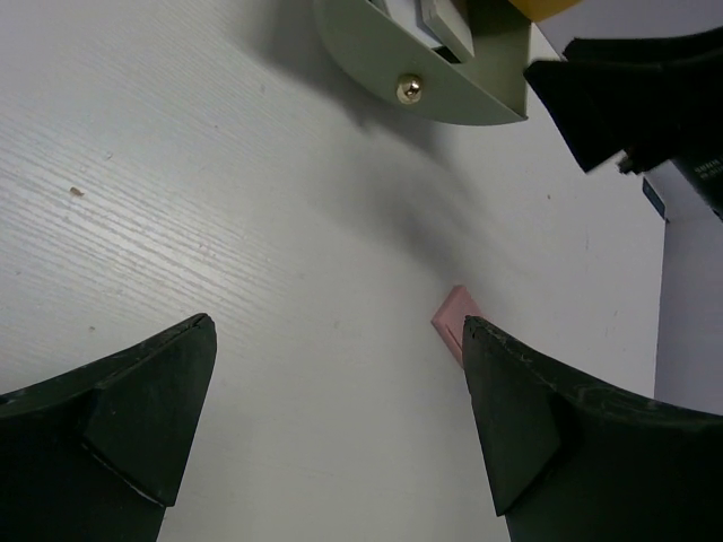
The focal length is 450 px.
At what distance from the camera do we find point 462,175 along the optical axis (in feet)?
1.546

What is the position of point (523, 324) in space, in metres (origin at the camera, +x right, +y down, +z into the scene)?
(0.199, 0.058, 0.517)

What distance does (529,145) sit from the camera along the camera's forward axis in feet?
1.830

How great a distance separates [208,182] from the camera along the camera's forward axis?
30.2 centimetres

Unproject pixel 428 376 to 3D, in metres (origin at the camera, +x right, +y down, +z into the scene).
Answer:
(0.071, 0.094, 0.414)

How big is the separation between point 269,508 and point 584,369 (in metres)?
0.472

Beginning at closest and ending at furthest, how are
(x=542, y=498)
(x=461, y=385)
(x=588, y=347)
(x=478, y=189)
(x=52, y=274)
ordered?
1. (x=542, y=498)
2. (x=52, y=274)
3. (x=461, y=385)
4. (x=478, y=189)
5. (x=588, y=347)

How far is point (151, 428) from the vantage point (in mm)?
104

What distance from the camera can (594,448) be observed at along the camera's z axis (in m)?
0.066

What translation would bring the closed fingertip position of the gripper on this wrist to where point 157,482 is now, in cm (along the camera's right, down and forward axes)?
(-4.2, 3.4, -4.3)

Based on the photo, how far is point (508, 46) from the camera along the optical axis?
0.403m

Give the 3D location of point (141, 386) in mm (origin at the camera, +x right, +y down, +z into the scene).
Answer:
(-47, 25, 99)

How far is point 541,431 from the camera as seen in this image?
85mm

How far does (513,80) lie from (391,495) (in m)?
0.378

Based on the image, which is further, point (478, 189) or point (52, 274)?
point (478, 189)

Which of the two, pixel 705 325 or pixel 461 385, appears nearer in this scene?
pixel 461 385

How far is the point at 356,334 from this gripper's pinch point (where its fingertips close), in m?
0.220

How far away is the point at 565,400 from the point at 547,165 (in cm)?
57.4

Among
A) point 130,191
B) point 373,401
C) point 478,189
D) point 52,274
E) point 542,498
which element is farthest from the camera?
point 478,189

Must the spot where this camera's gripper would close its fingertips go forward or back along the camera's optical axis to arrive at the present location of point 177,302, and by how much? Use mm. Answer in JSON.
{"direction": "forward", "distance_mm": 134}

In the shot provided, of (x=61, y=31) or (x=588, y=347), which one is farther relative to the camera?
(x=588, y=347)

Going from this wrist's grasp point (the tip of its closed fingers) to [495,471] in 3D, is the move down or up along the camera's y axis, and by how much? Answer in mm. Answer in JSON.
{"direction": "down", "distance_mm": 34}

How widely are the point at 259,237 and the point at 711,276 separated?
0.859 meters

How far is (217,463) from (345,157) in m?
0.254

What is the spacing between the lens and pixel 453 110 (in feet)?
1.249

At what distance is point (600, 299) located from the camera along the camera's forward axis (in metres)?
0.642

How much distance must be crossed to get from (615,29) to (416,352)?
0.510 m
